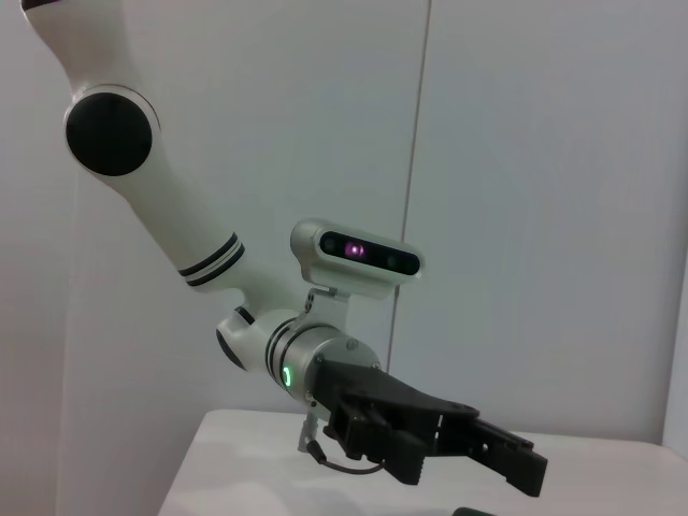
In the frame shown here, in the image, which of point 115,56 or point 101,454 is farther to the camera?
point 101,454

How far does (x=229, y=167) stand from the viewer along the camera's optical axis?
2.487 feet

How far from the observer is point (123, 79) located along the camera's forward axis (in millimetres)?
439

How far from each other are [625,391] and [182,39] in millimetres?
696

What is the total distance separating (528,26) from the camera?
77.7 cm

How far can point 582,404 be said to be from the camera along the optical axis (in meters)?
0.847

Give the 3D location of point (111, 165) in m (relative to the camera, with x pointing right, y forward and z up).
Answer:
(-0.159, 0.435, 0.063)

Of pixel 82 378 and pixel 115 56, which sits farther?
pixel 82 378

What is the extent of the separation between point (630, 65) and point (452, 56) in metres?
0.220

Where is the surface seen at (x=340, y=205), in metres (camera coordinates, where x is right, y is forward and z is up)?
(-0.013, 0.778, 0.065)

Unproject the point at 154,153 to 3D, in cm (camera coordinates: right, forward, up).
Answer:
(-13.5, 44.7, 7.3)

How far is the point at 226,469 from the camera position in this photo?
0.620 m

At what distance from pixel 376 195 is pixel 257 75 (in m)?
0.195

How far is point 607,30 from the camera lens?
788 millimetres

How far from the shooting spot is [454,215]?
797 millimetres

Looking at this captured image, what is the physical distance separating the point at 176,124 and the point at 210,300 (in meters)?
0.205

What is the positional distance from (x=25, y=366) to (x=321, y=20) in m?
0.950

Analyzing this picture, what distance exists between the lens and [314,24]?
751 millimetres

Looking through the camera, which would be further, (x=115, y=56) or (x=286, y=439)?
(x=286, y=439)

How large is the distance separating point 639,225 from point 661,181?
61 millimetres

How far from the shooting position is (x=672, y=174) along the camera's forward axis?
0.820 m
